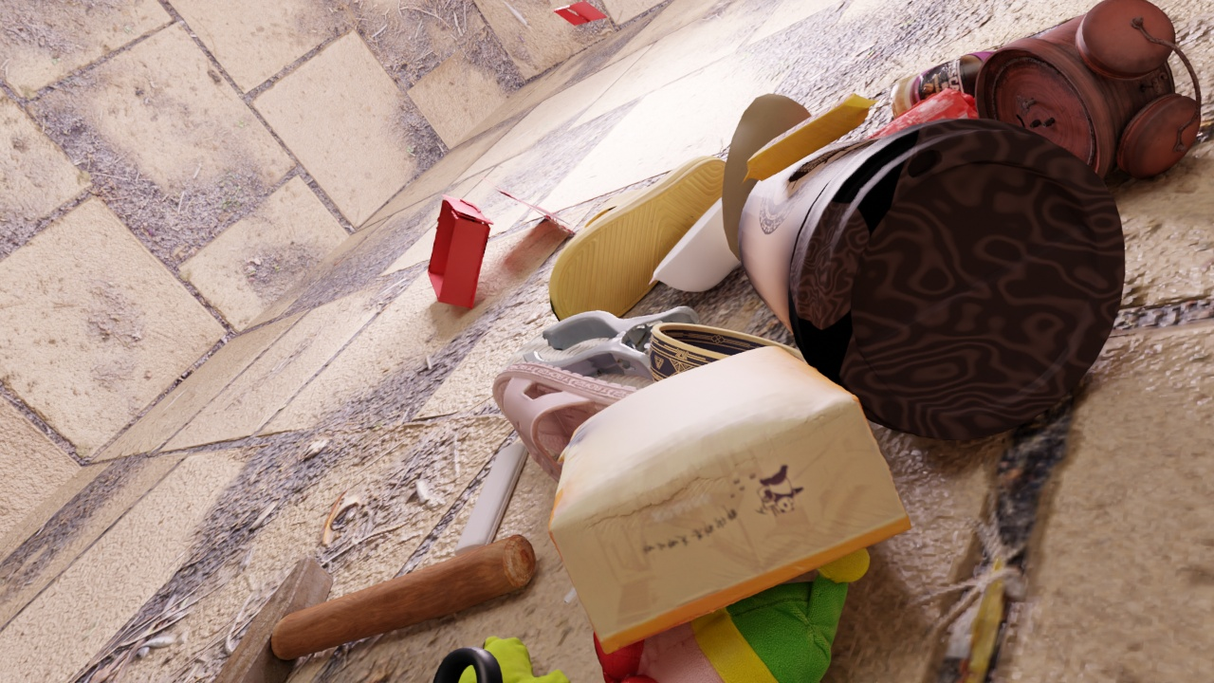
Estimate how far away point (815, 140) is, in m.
0.541
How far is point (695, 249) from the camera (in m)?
0.813
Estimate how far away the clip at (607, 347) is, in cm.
73.3
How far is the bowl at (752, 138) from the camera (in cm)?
78.0
